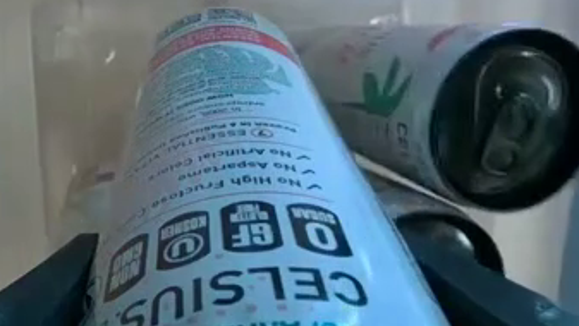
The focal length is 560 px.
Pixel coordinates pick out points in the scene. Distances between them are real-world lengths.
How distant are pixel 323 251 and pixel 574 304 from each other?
1.290 ft

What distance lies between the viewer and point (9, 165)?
0.909 feet

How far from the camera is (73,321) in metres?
0.08

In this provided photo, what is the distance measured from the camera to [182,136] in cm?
10.1

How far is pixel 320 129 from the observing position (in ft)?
0.37

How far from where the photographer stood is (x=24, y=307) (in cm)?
7.0

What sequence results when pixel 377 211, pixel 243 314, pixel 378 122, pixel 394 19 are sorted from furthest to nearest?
pixel 394 19
pixel 378 122
pixel 377 211
pixel 243 314

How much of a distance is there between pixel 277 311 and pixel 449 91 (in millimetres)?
123

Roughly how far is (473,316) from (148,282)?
4.3 cm

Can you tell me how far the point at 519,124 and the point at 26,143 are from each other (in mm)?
228

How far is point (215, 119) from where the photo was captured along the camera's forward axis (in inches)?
4.11

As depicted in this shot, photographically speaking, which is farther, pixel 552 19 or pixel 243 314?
pixel 552 19

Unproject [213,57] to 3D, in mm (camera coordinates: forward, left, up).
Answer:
(134, 18, 25)

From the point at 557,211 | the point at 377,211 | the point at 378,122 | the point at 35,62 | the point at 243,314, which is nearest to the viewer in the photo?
the point at 243,314

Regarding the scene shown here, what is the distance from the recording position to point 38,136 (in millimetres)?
280

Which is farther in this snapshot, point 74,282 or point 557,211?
point 557,211

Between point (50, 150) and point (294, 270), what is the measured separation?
24.8 cm

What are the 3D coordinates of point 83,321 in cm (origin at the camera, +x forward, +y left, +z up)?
(7.8, 3.0, -2.3)

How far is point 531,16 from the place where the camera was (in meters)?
0.36

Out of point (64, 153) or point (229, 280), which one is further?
point (64, 153)

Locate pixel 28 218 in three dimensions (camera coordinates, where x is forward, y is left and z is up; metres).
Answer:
(0.285, 0.141, -0.030)

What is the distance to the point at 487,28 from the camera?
0.579 feet
